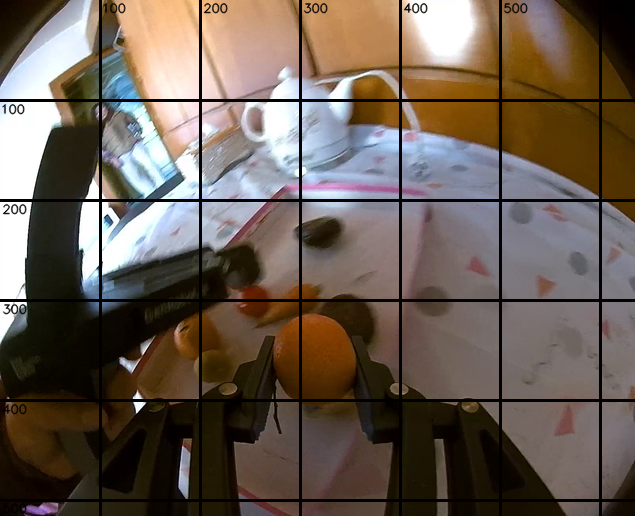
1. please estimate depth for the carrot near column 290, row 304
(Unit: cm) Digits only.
19.0
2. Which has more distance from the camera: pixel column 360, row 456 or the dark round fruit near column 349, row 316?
dark round fruit near column 349, row 316
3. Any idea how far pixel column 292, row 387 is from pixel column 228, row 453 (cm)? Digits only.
4.2
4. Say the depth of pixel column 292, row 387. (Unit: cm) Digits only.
8.9
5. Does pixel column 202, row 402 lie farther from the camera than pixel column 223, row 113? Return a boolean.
false
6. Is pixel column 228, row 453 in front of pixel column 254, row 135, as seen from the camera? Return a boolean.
true
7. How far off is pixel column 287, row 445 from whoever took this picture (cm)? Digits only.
13.0
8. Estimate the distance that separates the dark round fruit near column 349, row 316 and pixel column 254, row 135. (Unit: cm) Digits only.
42.3
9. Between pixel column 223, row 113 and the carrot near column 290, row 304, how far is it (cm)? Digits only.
78.3
